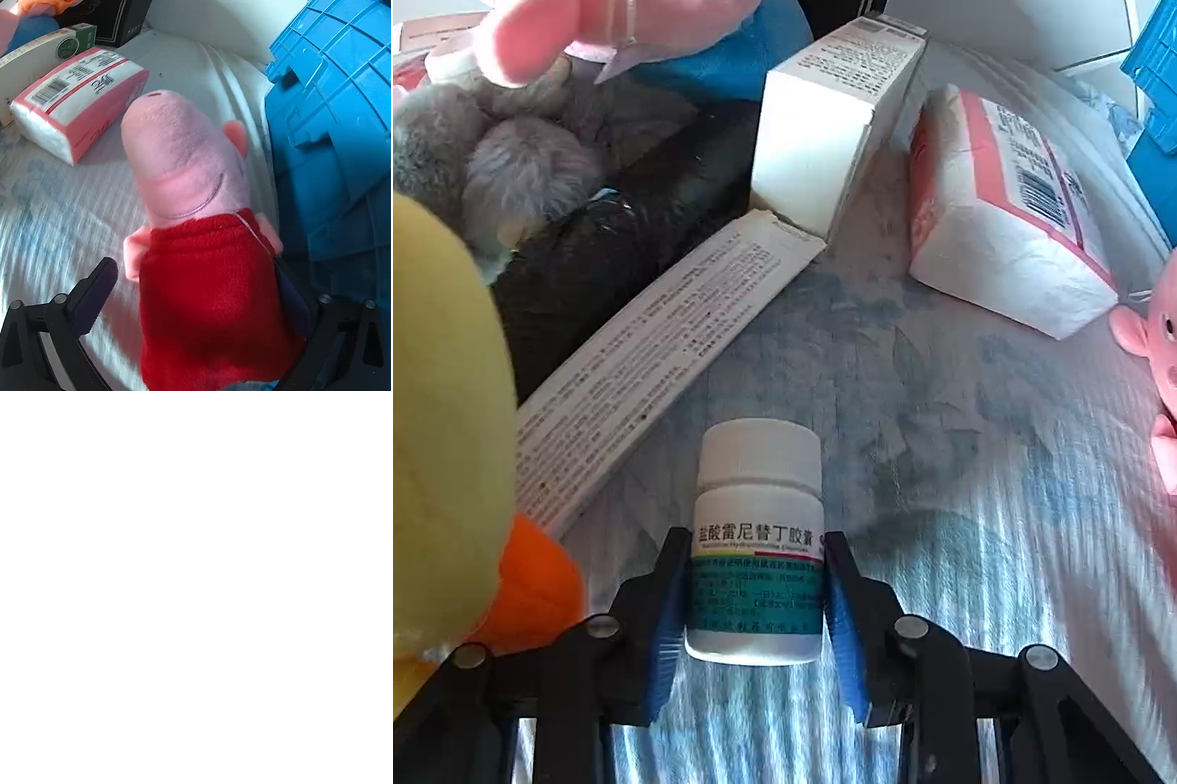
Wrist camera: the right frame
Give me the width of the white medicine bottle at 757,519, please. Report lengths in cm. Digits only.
3
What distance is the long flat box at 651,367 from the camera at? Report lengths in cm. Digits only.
13
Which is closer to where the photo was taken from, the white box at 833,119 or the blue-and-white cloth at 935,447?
white box
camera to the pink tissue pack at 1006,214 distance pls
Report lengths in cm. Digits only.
13
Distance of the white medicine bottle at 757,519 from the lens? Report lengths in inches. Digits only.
4
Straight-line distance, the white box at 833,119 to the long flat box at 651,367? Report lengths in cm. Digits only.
10
